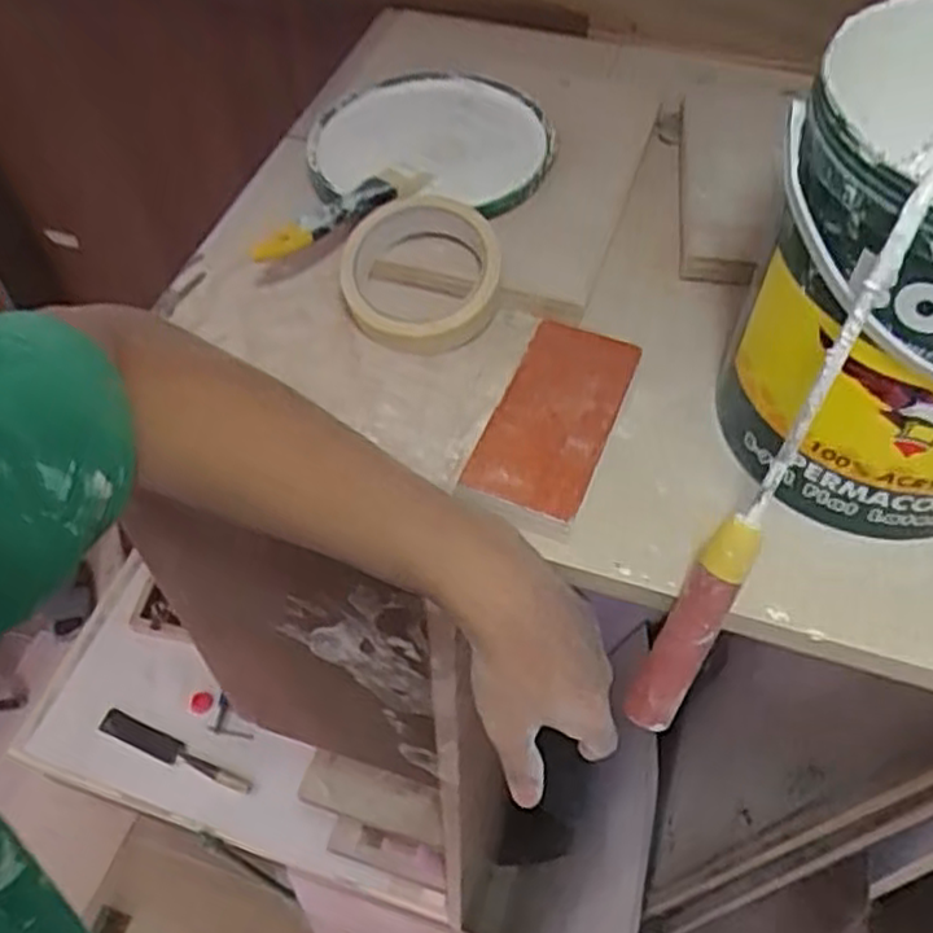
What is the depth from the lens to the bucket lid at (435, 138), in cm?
57.6
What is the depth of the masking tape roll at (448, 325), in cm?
52.5
